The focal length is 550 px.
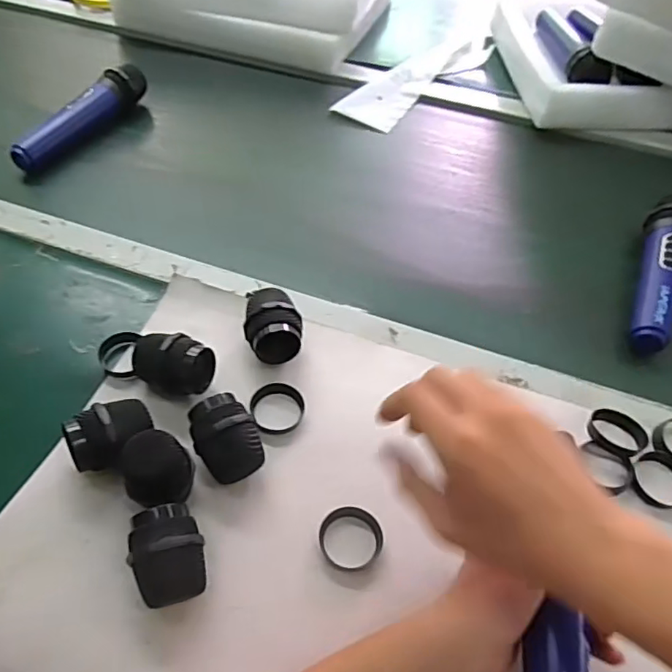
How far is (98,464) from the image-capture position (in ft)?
1.239

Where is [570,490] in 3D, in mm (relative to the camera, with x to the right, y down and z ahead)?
(109, 74, 260)

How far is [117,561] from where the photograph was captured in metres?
0.349

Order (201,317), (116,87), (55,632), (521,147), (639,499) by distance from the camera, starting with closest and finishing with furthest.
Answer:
(55,632)
(639,499)
(201,317)
(116,87)
(521,147)

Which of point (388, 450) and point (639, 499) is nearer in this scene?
point (388, 450)

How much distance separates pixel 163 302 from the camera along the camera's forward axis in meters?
0.500

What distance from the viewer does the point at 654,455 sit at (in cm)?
43.4

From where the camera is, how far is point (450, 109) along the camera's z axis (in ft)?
2.526

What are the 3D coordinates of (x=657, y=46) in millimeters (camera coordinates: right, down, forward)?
(367, -329, 700)

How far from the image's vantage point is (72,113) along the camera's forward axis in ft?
2.129

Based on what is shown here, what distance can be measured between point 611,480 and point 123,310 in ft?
1.421

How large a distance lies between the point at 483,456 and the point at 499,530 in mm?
35

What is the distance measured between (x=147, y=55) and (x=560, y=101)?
0.594m

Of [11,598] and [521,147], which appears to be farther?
[521,147]

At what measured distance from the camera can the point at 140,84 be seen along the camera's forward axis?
71.2 cm

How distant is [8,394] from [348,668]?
1.155ft

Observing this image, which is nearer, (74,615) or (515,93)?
(74,615)

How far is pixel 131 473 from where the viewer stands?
35.3cm

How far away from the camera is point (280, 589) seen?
1.160ft

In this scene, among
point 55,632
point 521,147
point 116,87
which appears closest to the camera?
point 55,632

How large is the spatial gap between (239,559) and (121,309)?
0.259 meters

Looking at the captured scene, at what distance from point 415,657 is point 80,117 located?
66.4 centimetres

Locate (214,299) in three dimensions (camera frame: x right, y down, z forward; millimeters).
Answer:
(-115, -31, 505)
